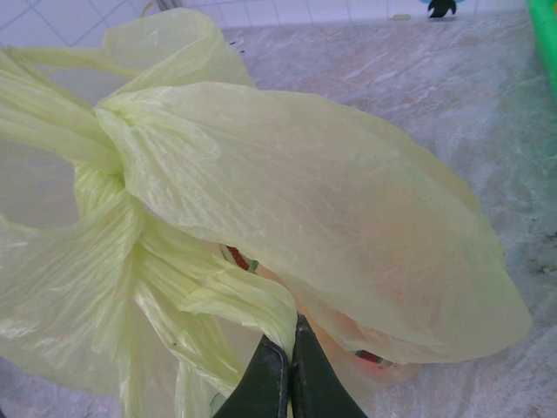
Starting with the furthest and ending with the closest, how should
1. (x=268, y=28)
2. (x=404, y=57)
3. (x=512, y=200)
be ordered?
(x=268, y=28) > (x=404, y=57) > (x=512, y=200)

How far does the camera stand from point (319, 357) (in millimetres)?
69

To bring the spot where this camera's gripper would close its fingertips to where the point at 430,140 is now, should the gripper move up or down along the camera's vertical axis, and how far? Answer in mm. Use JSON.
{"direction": "up", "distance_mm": 112}

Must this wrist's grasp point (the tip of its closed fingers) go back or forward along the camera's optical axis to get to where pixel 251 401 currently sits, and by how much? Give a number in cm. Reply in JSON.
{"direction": "back", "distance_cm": 4.0}

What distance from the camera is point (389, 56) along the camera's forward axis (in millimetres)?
486

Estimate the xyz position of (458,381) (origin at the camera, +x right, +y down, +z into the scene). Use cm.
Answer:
(13.2, 12.9, 25.2)

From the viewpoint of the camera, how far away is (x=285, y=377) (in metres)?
0.064

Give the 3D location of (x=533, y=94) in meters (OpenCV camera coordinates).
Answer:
(0.274, -0.125, 0.367)

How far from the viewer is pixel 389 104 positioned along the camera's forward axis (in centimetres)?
43.4

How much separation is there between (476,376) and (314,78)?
0.430m

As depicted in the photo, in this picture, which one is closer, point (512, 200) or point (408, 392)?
point (408, 392)

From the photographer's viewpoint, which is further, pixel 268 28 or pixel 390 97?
pixel 268 28

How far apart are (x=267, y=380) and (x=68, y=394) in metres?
0.413

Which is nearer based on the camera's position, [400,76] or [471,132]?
[471,132]

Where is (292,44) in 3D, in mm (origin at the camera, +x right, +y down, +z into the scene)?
(19, -289, 595)

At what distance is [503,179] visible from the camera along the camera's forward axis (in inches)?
12.82

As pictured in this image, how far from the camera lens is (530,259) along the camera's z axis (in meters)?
0.280

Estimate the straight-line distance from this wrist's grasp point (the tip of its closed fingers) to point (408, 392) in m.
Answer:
0.217

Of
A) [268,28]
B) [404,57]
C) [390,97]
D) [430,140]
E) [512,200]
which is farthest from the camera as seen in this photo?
[268,28]

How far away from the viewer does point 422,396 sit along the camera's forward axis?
255 mm

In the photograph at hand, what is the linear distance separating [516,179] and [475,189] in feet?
0.120

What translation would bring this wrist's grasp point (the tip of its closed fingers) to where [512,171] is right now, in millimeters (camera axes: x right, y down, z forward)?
(222, -72, 233)

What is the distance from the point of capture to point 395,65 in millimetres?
471

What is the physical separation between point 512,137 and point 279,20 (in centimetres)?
50.8

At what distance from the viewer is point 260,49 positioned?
0.625 meters

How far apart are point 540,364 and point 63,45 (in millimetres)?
818

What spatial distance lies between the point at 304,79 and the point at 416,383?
0.432 metres
